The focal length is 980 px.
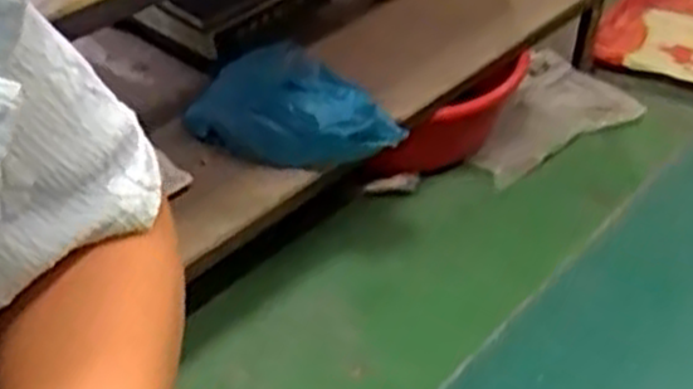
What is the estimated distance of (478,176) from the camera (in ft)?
5.337

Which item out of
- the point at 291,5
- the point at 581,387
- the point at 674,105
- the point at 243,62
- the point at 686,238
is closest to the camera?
the point at 581,387

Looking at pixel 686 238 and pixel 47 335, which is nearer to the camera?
pixel 47 335

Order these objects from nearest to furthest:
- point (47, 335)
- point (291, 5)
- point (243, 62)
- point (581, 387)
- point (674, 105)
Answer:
1. point (47, 335)
2. point (581, 387)
3. point (243, 62)
4. point (291, 5)
5. point (674, 105)

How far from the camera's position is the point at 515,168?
164.7 centimetres

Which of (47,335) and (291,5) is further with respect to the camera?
(291,5)

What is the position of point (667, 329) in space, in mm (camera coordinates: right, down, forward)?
(134, 57, 423)

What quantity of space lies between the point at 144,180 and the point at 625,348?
209 mm

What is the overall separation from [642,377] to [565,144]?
1.274 m

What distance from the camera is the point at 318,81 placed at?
4.284ft

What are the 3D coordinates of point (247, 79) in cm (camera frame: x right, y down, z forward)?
(-13.0, -14.9, 127.6)

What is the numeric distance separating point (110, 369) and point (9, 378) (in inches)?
1.54

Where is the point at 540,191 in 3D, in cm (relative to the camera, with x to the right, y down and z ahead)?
(31.2, -0.3, 162.1)

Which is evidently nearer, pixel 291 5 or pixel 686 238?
pixel 686 238

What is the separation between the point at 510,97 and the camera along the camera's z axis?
1763 millimetres

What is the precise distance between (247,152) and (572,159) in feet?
2.087

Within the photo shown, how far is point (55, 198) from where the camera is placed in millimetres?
328

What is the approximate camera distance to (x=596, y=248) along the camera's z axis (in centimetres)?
45.8

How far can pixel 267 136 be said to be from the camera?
1272mm

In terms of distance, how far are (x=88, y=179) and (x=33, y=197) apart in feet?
0.081

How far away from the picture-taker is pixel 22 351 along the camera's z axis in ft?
1.091

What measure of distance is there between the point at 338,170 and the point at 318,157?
0.033 meters

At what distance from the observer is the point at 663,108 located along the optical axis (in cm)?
178.2
